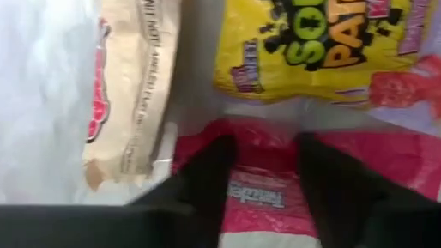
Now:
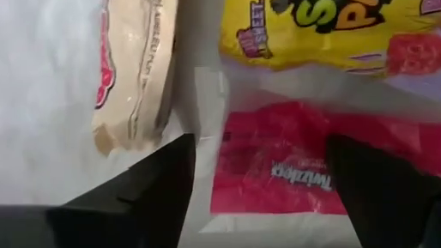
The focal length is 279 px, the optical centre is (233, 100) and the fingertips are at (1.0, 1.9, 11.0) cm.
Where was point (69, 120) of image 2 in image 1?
[56, 150]
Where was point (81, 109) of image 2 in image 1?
[69, 139]
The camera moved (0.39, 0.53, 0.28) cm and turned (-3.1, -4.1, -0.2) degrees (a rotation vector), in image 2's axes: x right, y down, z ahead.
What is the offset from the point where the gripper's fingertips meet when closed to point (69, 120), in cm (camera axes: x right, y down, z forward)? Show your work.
Same point in image 1: (56, 150)
Lens distortion: small
With the camera's turn undone = (56, 150) rotated by (3.1, 4.1, 0.2) degrees = (84, 132)
Shift in x = 84 - 69 = 15 px
Pixels from centre = 84 - 233 = -149 px
Depth = (focal length * move right - pixels from centre * move ahead) / shift = (279 * 0.39 - (-149) * 0.28) / 15 = (108.81 - (-41.72)) / 15 = 150.53 / 15 = 10.0 cm
Right of the camera = (x - centre x) * depth / focal length = (69 - 233) * 10.0 / 279 = -5.9 cm
Down from the camera = (y - centre y) * depth / focal length = (120 - 100) * 10.0 / 279 = 0.7 cm
From the fingertips = (right, down, depth) - fingertips = (-5.9, 0.7, 10.0) - (1.0, 1.9, 11.0) = (-6.9, -1.2, -1.0) cm
Between the fingers? no
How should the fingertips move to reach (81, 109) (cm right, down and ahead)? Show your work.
Same point in image 1: (69, 139)
Lens distortion: small
With the camera's turn undone = (69, 139) rotated by (3.1, 4.1, 0.2) degrees = (96, 122)
Shift in x = 96 - 81 = 15 px
Pixels from centre = 96 - 233 = -137 px
Depth = (focal length * move right - pixels from centre * move ahead) / shift = (279 * 0.39 - (-137) * 0.28) / 15 = (108.81 - (-38.36)) / 15 = 147.17 / 15 = 9.8 cm
Right of the camera = (x - centre x) * depth / focal length = (81 - 233) * 9.8 / 279 = -5.3 cm
Down from the camera = (y - centre y) * depth / focal length = (109 - 100) * 9.8 / 279 = 0.3 cm
From the fingertips = (right, down, depth) - fingertips = (-5.3, 0.3, 9.8) - (1.0, 1.9, 11.0) = (-6.3, -1.6, -1.2) cm
Between the fingers? no
